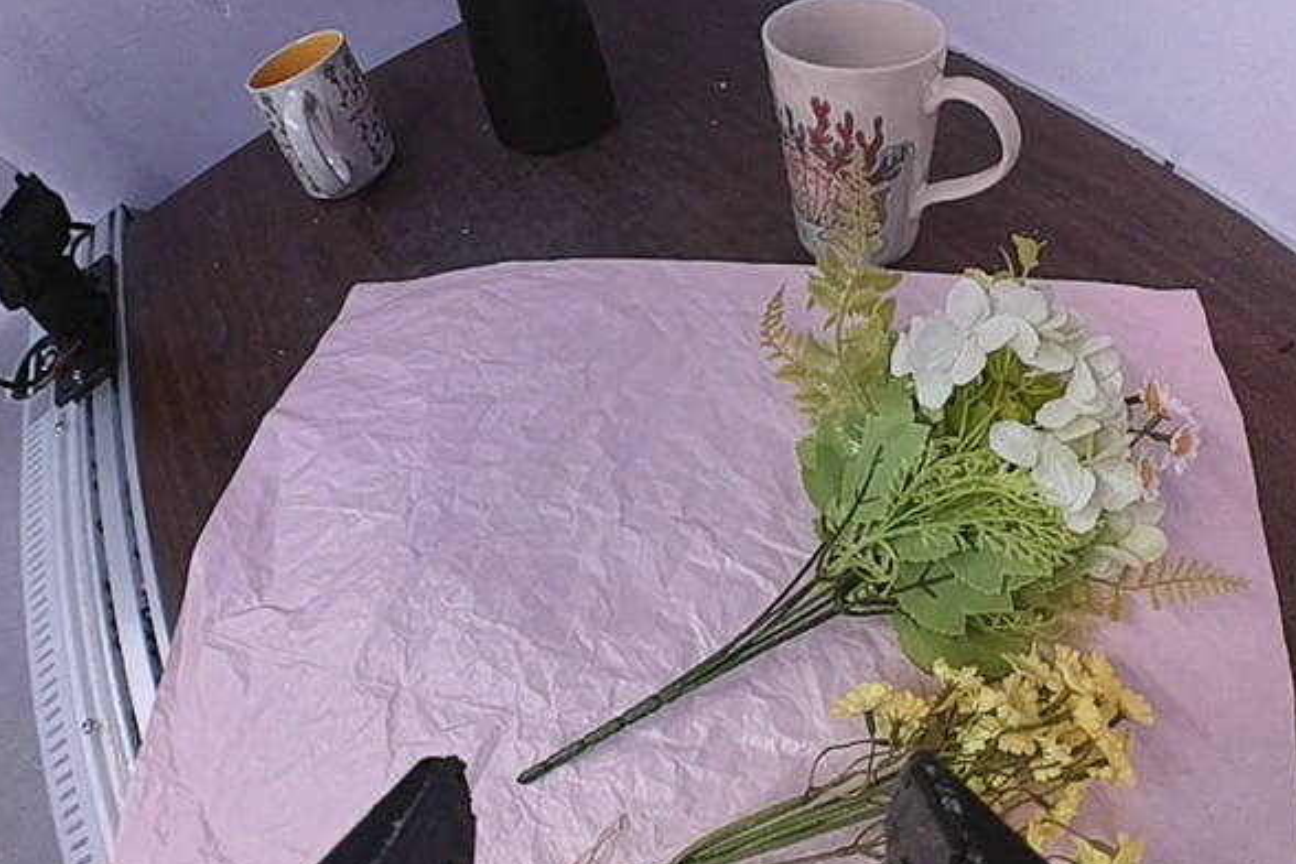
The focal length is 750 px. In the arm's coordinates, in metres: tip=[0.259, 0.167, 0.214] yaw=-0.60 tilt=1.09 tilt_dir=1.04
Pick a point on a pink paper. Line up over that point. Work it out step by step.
Pink paper: pixel (516, 494)
Going straight down, the gripper lands at: (744, 861)
Offset right in the image: about -0.103 m
Offset up in the image: about 0.174 m
Image right, in the arm's axes = (cos(yaw), sin(yaw)) = (cos(-0.60), sin(-0.60)) = (0.825, -0.565)
Image up, in the arm's axes = (-sin(yaw), cos(yaw)) = (0.565, 0.825)
Move = offset right * image right + offset up * image up = -0.103 * (0.825, -0.565) + 0.174 * (0.565, 0.825) = (0.013, 0.202) m
New position = tip + move = (0.259, 0.167) + (0.013, 0.202) = (0.272, 0.369) m
Distance to move = sqrt(0.013^2 + 0.202^2) = 0.202 m
Lined up before moving (within 0.02 m)? 0.202 >= 0.02, so no
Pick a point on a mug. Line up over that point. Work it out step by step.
Mug: pixel (860, 87)
Going straight down, the gripper lands at: (744, 861)
Offset right in the image: about 0.080 m
Offset up in the image: about 0.290 m
Image right, in the arm's axes = (cos(yaw), sin(yaw)) = (cos(-0.60), sin(-0.60)) = (0.825, -0.565)
Image up, in the arm's axes = (-sin(yaw), cos(yaw)) = (0.565, 0.825)
Move = offset right * image right + offset up * image up = 0.080 * (0.825, -0.565) + 0.290 * (0.565, 0.825) = (0.230, 0.194) m
New position = tip + move = (0.259, 0.167) + (0.230, 0.194) = (0.489, 0.361) m
Distance to move = sqrt(0.230^2 + 0.194^2) = 0.301 m
Lined up before moving (within 0.02 m)? 0.301 >= 0.02, so no
